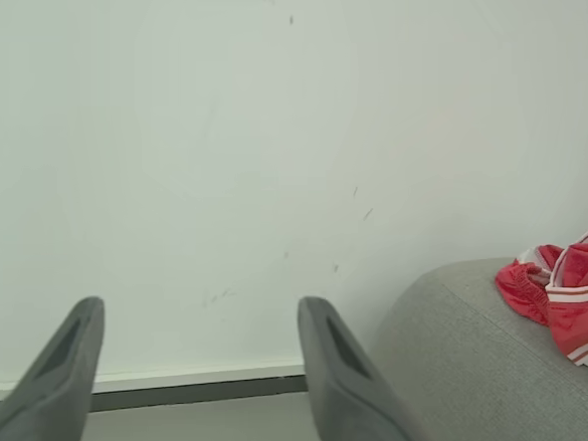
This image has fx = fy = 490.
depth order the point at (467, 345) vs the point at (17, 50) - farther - The point at (467, 345).
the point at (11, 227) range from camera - 22.5 in.
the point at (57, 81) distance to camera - 21.3 in.
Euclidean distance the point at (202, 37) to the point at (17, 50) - 8.2 in.
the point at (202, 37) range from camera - 23.5 in.
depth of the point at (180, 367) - 30.0 in.
